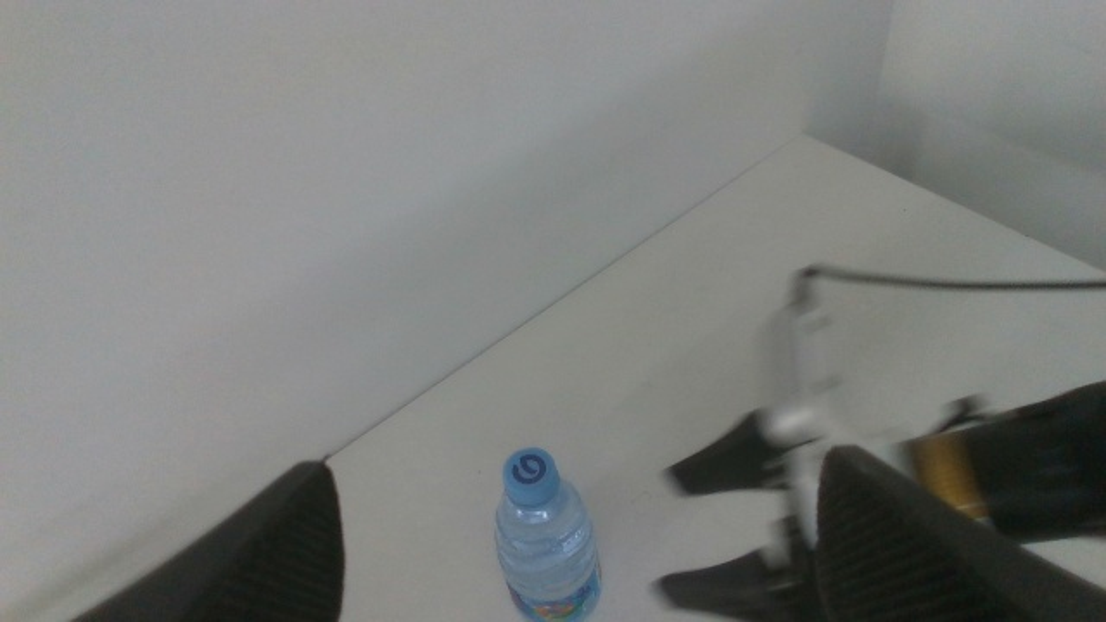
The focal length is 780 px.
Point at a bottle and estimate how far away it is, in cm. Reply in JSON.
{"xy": [552, 557], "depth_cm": 47.9}
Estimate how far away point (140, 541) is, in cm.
60.4
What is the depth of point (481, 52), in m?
0.554
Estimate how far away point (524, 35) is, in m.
0.572
